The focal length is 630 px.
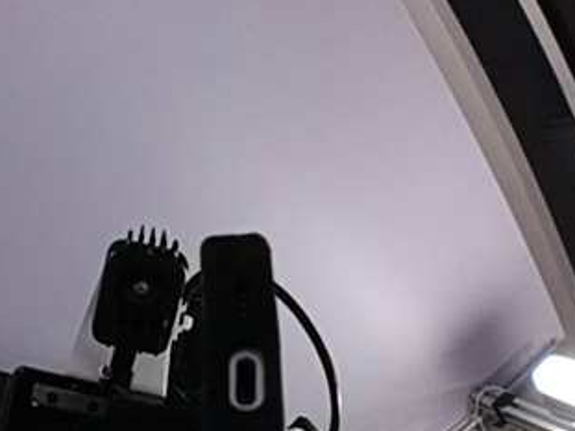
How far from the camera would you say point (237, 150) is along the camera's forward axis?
0.800 meters

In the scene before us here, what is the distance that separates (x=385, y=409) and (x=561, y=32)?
1645 mm

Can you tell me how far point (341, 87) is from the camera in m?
0.852

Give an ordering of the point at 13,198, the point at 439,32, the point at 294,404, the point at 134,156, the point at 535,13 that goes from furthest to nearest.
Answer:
the point at 439,32, the point at 535,13, the point at 294,404, the point at 134,156, the point at 13,198

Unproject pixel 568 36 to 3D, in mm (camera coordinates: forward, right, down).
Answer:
(2006, 990, -621)

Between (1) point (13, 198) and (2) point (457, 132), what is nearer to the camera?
(1) point (13, 198)

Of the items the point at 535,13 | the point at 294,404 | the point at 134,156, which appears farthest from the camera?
the point at 535,13

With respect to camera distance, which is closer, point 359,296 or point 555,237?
point 359,296

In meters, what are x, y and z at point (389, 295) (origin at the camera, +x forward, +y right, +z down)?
(0.886, 0.145, 0.112)

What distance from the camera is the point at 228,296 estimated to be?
3.92 inches

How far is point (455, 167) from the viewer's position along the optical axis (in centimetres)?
92.2

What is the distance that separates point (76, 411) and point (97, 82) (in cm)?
53.8

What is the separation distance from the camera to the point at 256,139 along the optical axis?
809 millimetres

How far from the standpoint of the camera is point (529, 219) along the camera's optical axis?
9.114ft

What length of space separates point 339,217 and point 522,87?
6.674 ft

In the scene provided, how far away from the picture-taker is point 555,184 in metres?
2.708

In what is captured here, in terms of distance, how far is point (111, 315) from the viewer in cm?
26.6

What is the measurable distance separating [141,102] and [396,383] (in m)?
0.533

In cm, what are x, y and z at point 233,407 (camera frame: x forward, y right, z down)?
(8.7, -0.7, 2.7)

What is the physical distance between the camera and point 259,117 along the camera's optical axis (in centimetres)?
81.0

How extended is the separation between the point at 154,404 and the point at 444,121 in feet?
2.416

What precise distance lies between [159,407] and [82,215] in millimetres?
499

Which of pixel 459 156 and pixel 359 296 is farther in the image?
pixel 459 156
